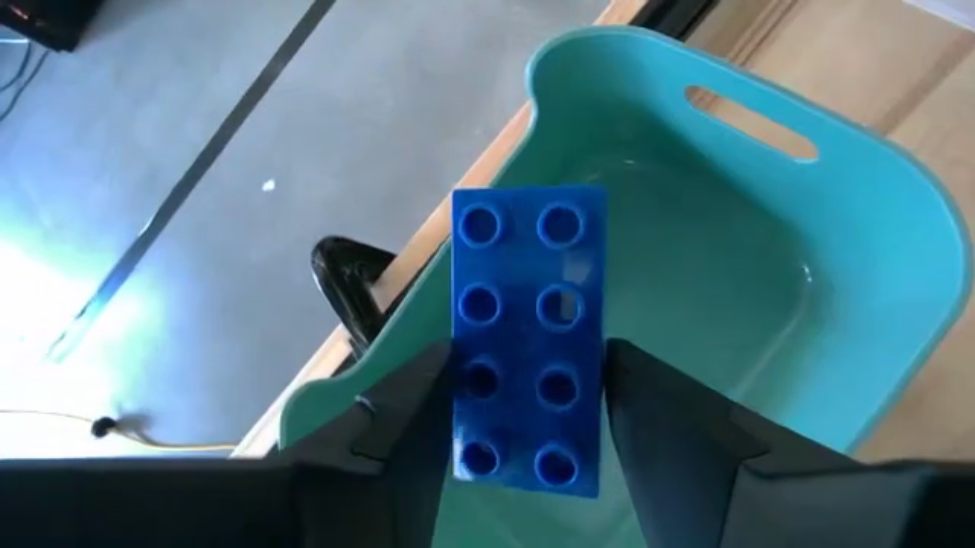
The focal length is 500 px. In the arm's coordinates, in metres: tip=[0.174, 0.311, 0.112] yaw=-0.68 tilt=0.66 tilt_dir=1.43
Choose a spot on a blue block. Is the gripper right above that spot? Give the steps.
Blue block: at (529, 230)
Going straight down, the gripper lands at: (536, 364)
Gap right in the picture ~ 0.003 m
Gap up in the picture ~ 0.026 m
Picture right, in the arm's axes = (cos(yaw), sin(yaw)) = (cos(-0.68), sin(-0.68)) = (0.778, -0.629)
Picture up, in the arm's axes = (-sin(yaw), cos(yaw)) = (0.629, 0.778)
Move = gap right * picture right + gap up * picture up = 0.003 * (0.778, -0.629) + 0.026 * (0.629, 0.778) = (0.019, 0.018) m
Target = tip + move = (0.174, 0.311) + (0.019, 0.018) = (0.193, 0.329) m
Distance to move = sqrt(0.019**2 + 0.018**2) = 0.026 m
Lined up (within 0.02 m)? 0.026 >= 0.02, so no
